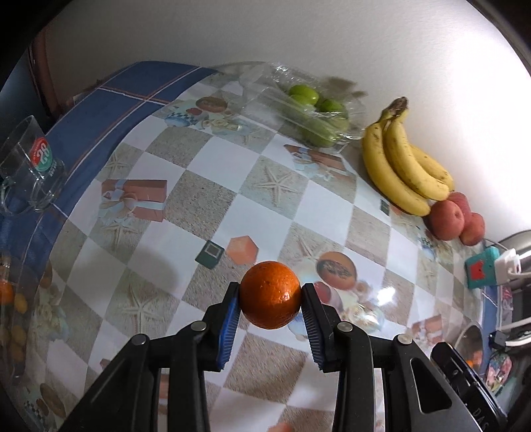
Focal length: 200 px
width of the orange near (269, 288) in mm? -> 33mm
